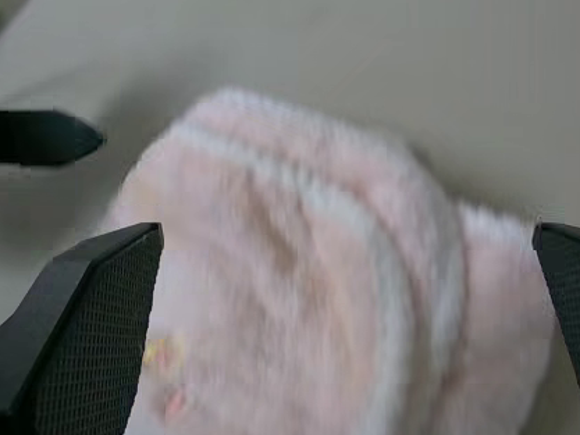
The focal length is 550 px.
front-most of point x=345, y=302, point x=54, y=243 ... point x=345, y=302
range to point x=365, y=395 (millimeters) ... 163
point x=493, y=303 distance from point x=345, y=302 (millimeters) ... 45
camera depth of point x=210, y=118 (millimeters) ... 252
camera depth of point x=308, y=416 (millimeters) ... 167
